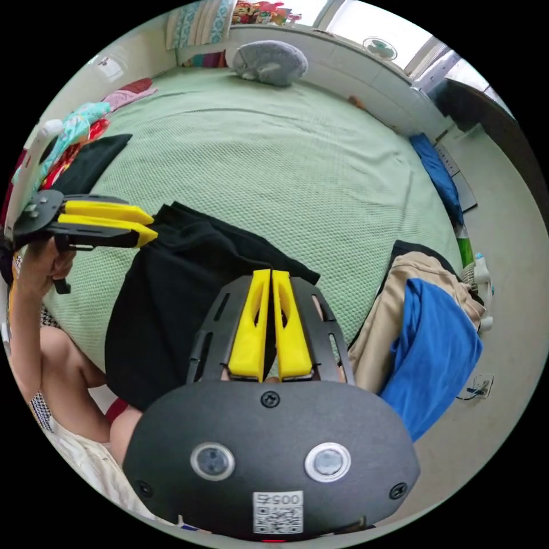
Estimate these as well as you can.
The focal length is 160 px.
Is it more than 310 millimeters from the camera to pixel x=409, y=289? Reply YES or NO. NO
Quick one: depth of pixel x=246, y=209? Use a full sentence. Measured from the camera, pixel x=246, y=209 is 240 millimeters away.
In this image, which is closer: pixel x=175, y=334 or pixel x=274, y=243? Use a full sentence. Comparing pixel x=175, y=334 with pixel x=274, y=243, the nearer to the camera is pixel x=175, y=334.
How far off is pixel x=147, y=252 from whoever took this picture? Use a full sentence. The distance between the lens and pixel x=147, y=252 is 170 millimeters.
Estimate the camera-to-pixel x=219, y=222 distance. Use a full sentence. Looking through the camera, pixel x=219, y=222 is about 204 millimeters away.
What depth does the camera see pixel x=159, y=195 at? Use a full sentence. Seen from the camera, pixel x=159, y=195 lies at a depth of 221 millimeters.
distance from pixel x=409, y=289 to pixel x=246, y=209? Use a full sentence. As the crow flies, pixel x=409, y=289 to pixel x=246, y=209 is 257 millimeters.
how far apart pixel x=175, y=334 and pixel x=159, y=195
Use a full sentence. The distance separating pixel x=175, y=334 and pixel x=159, y=195 is roughly 241 millimeters.
